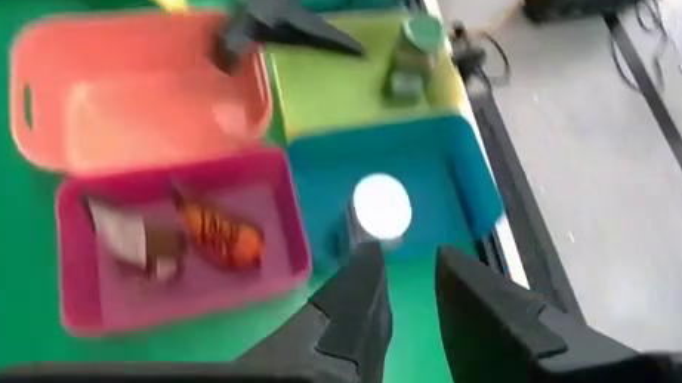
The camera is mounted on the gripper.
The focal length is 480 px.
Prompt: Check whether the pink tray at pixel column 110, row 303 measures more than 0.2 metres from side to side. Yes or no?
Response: no

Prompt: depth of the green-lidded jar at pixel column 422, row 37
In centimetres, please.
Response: 45.8 centimetres

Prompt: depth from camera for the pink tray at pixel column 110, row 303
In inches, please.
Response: 16.0 inches

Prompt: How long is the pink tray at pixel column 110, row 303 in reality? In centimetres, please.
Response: 18.5 centimetres

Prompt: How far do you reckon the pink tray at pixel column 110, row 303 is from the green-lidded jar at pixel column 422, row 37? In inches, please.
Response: 14.4 inches

